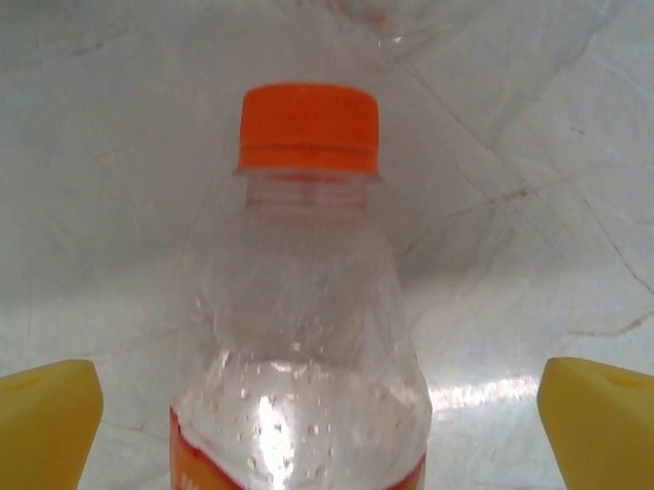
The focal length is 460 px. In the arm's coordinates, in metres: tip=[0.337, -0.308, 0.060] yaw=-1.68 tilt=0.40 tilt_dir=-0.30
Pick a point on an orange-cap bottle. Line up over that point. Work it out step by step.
Orange-cap bottle: at (302, 395)
Where the gripper would land: (319, 384)
Offset right in the image ≈ -0.004 m
Offset up in the image ≈ 0.004 m
Image right, in the arm's axes = (cos(yaw), sin(yaw)) = (cos(-1.68), sin(-1.68)) = (-0.109, -0.994)
Image up, in the arm's axes = (-sin(yaw), cos(yaw)) = (0.994, -0.109)
Move = offset right × image right + offset up × image up = -0.004 × (-0.109, -0.994) + 0.004 × (0.994, -0.109) = (0.004, 0.004) m
Goal = tip + move = (0.337, -0.308) + (0.004, 0.004) = (0.341, -0.304) m
Distance to move = √(0.004² + 0.004²) = 0.006 m
Lined up before moving (within 0.02 m)? 0.006 < 0.02, so yes
